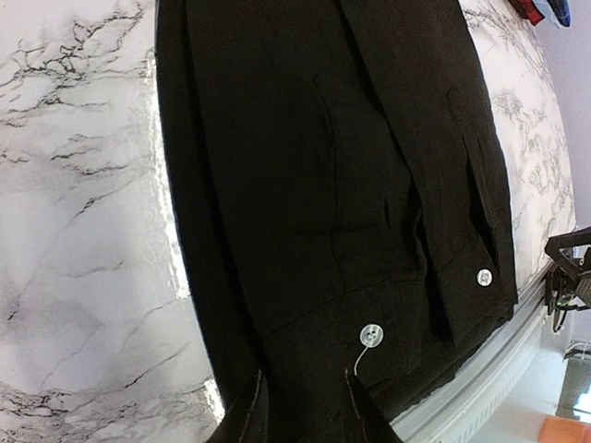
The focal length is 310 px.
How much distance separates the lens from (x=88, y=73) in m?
0.090

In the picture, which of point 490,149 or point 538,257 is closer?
point 490,149

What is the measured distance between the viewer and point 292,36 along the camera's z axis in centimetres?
13.4

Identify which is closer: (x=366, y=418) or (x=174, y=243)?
(x=366, y=418)

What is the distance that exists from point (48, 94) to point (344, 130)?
5.22 inches

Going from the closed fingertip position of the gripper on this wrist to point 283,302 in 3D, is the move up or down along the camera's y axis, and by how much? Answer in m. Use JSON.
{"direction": "up", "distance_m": 0.022}

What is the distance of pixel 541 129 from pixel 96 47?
50.9 centimetres

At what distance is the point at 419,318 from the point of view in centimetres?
16.5

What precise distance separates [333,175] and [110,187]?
0.096 meters

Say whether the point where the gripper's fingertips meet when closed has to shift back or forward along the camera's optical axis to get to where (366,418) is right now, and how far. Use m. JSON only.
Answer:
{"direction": "back", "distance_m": 0.027}

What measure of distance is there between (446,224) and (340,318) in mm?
97

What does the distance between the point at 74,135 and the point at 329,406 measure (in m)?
0.157

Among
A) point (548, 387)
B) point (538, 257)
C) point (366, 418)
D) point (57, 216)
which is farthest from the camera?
point (548, 387)

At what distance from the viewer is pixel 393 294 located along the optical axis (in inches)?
6.05

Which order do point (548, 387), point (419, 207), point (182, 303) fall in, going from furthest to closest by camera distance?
point (548, 387) → point (419, 207) → point (182, 303)

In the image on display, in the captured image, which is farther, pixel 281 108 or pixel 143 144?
pixel 281 108

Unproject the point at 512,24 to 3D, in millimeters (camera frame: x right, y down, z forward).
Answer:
(332, -319, 338)

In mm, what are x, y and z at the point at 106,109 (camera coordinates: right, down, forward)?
(-72, -44, 95)

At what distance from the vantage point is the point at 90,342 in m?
0.091

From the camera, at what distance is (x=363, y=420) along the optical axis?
0.067 metres

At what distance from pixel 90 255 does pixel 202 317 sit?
0.159 ft

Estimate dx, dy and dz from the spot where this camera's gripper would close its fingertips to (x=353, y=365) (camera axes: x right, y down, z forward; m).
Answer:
(0.024, 0.013, 0.045)

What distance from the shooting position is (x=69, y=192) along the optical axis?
8.9cm

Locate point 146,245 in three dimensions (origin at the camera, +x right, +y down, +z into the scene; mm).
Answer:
(-56, 6, 104)

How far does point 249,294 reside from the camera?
0.121m

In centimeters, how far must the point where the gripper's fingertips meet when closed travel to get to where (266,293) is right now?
4.4

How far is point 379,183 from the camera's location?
0.514ft
